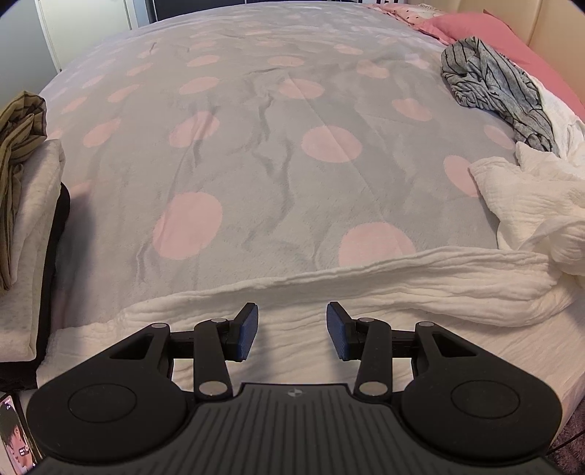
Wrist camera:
Operator: Not the pixel distance, the real one: how far is point (x=265, y=214) from point (x=285, y=139)?
A) 11.4 centimeters
B) 41.1 centimeters
C) 78.0 centimeters
D) 21.6 centimeters
Robot: A)
Operator: Not the pixel distance, the real one: how far is point (x=465, y=141) from point (x=324, y=330)?
A) 55.8 centimeters
B) 35.4 centimeters
Robot: B)
Operator: Not the pixel distance, the real one: how far is point (x=180, y=236) from point (x=277, y=232)?
A) 2.5 centimeters
B) 3.8 centimeters
C) 8.9 centimeters
D) 5.8 centimeters
Robot: C)
